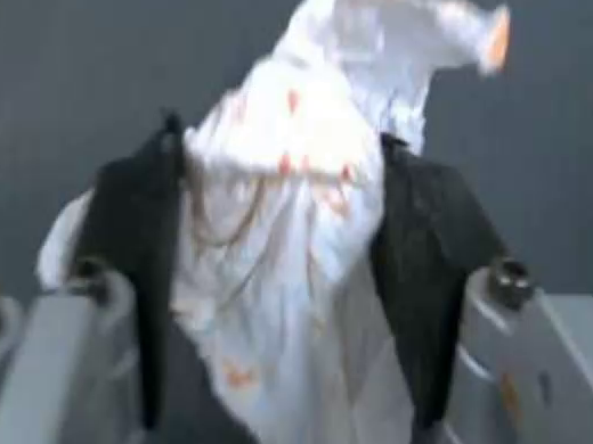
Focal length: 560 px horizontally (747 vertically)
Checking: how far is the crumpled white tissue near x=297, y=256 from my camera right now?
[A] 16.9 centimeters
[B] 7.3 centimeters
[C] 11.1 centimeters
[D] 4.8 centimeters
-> [C]
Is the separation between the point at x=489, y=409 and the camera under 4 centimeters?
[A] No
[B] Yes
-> [A]
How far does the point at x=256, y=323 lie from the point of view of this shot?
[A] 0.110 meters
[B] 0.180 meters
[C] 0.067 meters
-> [A]
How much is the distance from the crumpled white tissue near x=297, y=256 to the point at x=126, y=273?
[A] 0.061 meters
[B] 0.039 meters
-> [B]
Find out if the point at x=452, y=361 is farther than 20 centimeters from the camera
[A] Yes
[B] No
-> [B]
